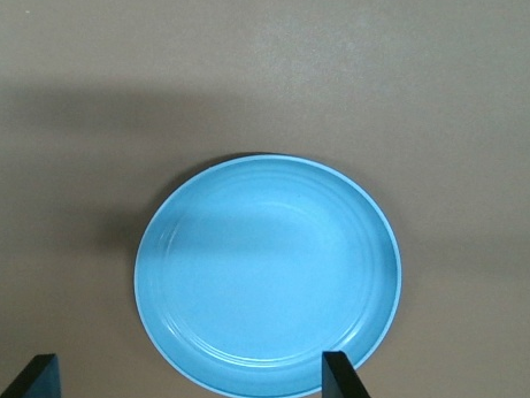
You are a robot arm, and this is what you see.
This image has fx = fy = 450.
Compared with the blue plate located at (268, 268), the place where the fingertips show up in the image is lower.
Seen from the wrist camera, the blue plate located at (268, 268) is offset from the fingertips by 4.9 centimeters to the right.
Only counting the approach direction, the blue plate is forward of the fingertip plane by 18.0 centimeters.
